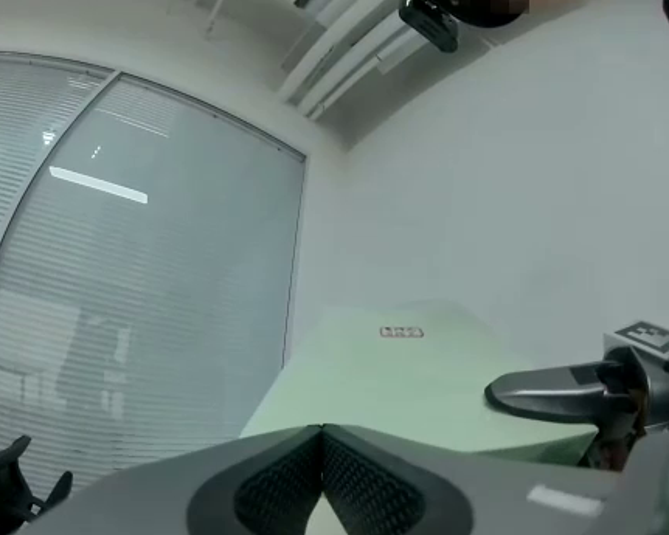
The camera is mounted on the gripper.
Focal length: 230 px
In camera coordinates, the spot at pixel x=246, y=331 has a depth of 74.7 cm.
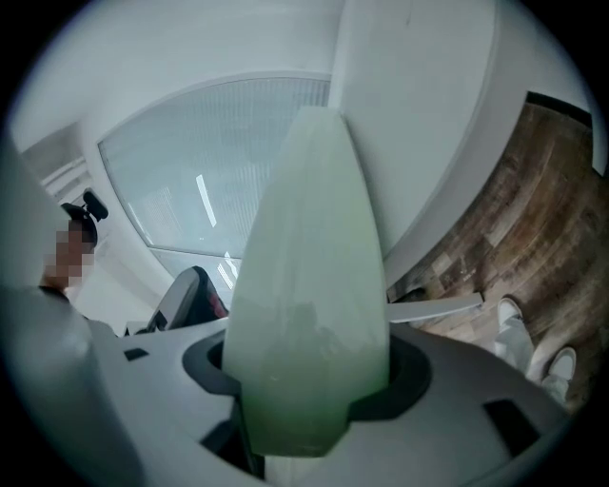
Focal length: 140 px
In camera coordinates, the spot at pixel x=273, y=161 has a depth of 59.3 cm.
